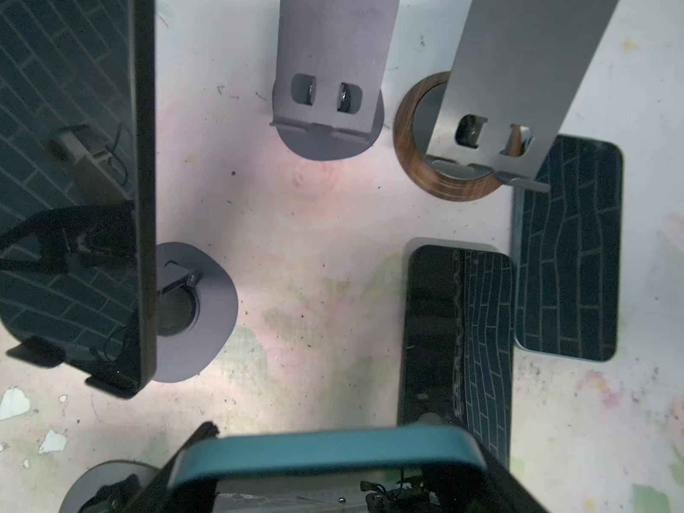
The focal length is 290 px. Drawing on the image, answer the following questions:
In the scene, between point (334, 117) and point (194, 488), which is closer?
point (194, 488)

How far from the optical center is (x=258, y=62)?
0.731 ft

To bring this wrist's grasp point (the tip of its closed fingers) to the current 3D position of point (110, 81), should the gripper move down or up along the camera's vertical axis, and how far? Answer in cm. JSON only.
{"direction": "up", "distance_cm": 9.4}

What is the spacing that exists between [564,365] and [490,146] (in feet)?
0.49

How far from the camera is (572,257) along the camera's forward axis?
21.2cm

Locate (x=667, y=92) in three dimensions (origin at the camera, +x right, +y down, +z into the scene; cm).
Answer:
(25.6, -12.2, 25.0)

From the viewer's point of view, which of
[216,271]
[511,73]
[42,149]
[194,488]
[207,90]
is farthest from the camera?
[207,90]

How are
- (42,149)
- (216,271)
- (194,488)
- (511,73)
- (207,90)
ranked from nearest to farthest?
(194,488) → (42,149) → (511,73) → (216,271) → (207,90)

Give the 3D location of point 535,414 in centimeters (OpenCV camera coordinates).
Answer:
(13.0, 10.0, 20.0)

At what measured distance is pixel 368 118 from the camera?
0.17 metres

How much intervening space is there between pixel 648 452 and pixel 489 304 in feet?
0.47

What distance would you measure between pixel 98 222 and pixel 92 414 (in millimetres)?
161

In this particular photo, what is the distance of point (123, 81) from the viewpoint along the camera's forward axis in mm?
69

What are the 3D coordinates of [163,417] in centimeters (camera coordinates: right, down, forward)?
(-11.6, 9.8, 17.7)

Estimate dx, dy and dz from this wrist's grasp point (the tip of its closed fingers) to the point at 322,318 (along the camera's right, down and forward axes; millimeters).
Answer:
(-7, -14, 104)

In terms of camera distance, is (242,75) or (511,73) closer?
(511,73)

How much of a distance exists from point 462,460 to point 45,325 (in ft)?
0.51

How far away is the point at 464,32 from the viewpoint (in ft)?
0.50

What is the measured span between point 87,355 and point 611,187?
0.33 meters

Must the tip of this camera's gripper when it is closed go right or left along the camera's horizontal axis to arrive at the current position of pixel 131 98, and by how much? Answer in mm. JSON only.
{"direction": "left", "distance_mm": 46}

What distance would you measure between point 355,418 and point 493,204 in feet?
0.57

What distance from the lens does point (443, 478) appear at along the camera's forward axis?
0.218 ft

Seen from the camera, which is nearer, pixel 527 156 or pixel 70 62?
pixel 70 62

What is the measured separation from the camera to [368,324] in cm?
19.9

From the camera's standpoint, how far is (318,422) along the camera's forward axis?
0.610ft

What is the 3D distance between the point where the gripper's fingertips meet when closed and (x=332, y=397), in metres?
0.10

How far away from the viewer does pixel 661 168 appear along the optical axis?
239 mm
